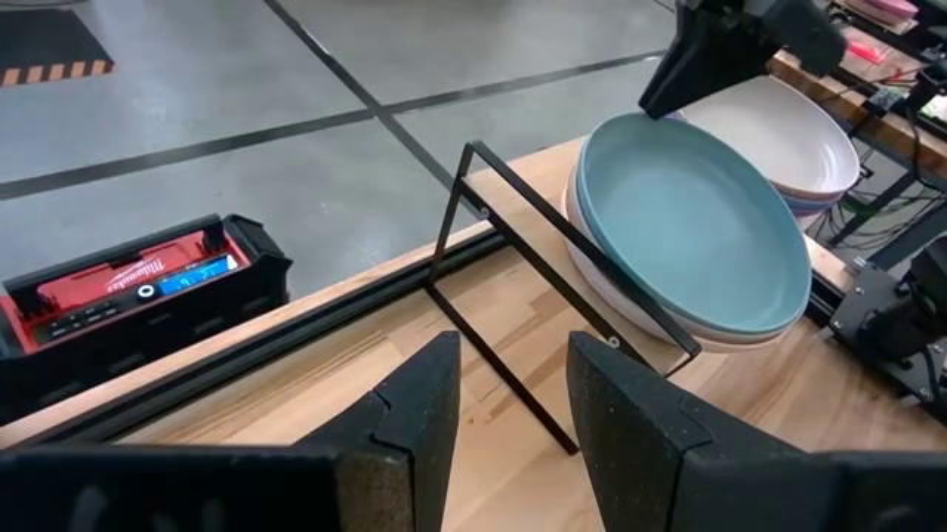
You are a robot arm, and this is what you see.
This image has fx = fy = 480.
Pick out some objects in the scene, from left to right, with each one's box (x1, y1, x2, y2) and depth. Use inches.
1. red black toolbox: [0, 214, 291, 424], 32.0 in
2. teal plate: [577, 114, 811, 334], 14.2 in
3. white plate: [681, 77, 860, 201], 18.8 in

